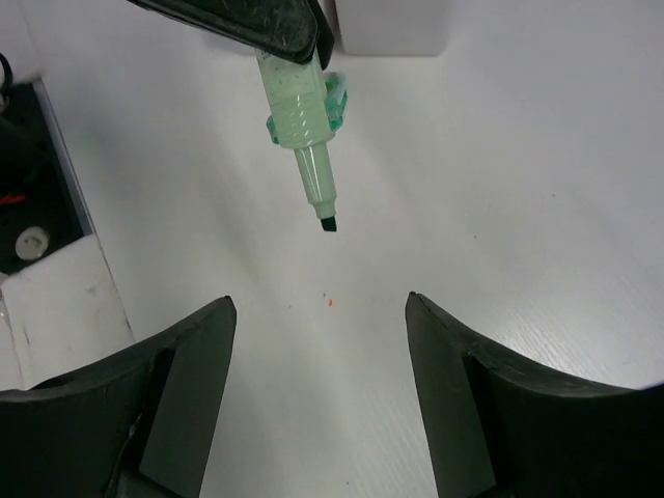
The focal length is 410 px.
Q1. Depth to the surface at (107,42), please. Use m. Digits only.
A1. 0.420

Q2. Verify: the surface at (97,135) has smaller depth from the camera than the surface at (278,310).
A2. no

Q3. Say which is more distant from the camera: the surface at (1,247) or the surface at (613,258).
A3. surface at (1,247)

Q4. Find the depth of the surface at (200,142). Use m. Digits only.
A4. 0.360

